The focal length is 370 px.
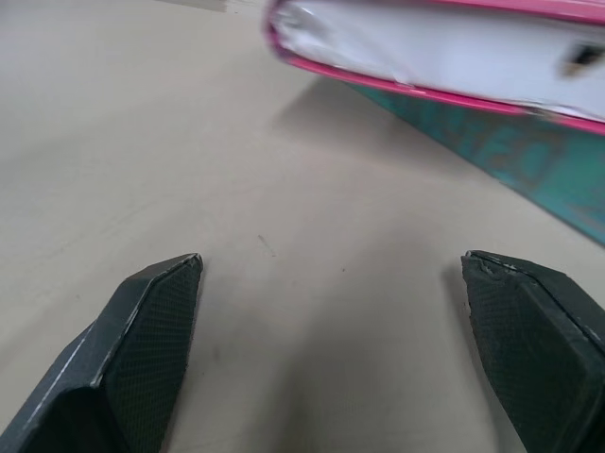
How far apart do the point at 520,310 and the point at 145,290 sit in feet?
0.24

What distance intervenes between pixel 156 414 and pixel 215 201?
77mm

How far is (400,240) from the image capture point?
0.12 m

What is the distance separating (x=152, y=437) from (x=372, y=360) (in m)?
0.05

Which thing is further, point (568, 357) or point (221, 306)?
point (221, 306)

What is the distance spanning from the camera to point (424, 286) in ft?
0.36

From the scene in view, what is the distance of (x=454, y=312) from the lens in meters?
0.10

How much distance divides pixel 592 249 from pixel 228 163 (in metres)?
0.13

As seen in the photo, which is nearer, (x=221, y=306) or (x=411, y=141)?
(x=221, y=306)

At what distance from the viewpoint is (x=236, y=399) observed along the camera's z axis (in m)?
0.09

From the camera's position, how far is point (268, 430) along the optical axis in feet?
0.27

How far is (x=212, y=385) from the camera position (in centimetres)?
8.8

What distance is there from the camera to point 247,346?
0.10 meters

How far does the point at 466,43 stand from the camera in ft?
0.33

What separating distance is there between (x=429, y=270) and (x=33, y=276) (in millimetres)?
118

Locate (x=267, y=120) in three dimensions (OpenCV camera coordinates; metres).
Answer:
(-0.014, -0.048, 0.169)

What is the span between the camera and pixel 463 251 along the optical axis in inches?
4.65

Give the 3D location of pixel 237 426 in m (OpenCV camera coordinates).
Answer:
(-0.013, 0.045, 0.082)

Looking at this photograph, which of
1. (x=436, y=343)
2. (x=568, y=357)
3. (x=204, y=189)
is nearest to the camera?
(x=568, y=357)

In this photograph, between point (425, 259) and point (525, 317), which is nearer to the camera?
point (525, 317)

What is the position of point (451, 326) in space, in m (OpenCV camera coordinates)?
(0.042, 0.027, 0.101)

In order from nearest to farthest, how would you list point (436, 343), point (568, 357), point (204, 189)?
point (568, 357)
point (436, 343)
point (204, 189)
